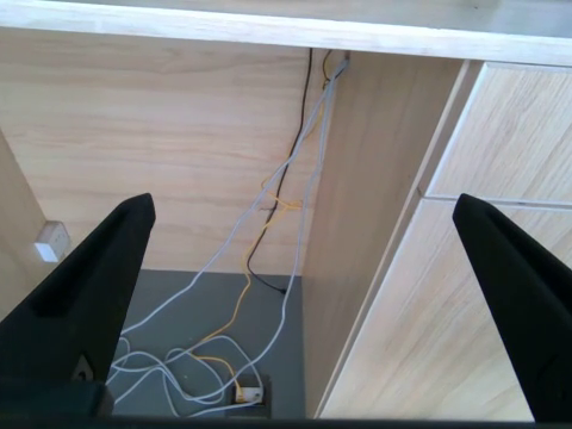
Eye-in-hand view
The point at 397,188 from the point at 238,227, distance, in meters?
0.713 meters.

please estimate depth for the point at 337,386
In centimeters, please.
67.2 centimeters.

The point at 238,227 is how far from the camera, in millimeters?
1087 millimeters.

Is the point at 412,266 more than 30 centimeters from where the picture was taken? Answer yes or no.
Yes.

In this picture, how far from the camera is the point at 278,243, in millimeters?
1127 millimeters.

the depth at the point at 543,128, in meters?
0.300 meters.

